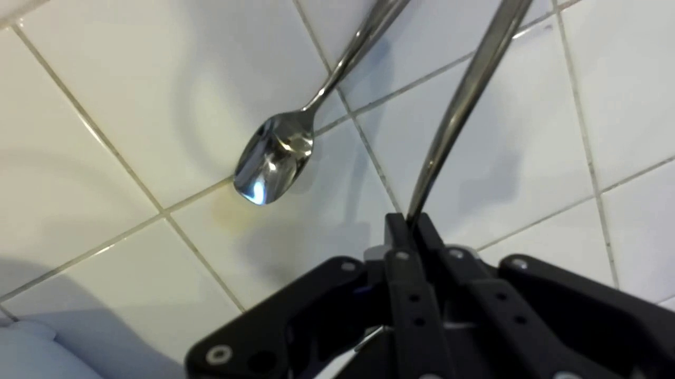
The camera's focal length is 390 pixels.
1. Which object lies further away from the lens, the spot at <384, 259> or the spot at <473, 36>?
spot at <473, 36>
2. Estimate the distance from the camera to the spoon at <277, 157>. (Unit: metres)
0.189
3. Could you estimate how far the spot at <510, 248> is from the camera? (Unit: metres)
0.250
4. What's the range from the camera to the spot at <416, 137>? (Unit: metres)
0.211
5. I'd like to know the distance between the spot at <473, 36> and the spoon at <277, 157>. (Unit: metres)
0.115
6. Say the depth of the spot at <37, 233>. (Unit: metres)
0.207
